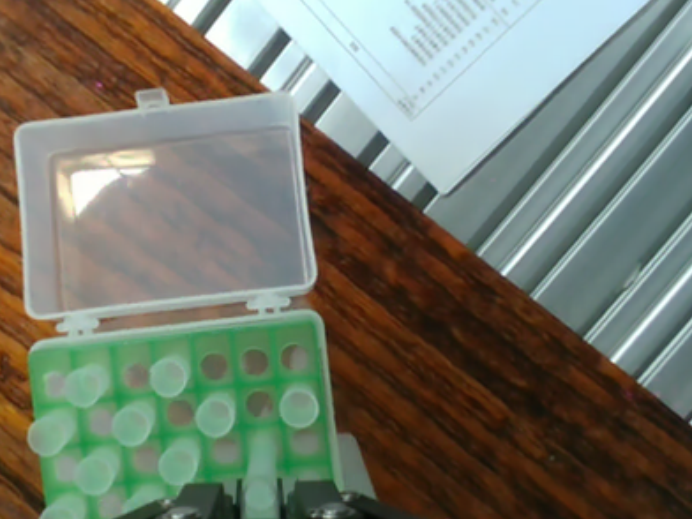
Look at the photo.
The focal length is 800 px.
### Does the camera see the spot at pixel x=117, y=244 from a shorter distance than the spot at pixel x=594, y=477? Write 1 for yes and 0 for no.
1

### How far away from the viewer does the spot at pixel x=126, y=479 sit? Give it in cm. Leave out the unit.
31.9

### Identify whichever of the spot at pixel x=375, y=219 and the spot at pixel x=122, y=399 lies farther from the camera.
spot at pixel x=375, y=219

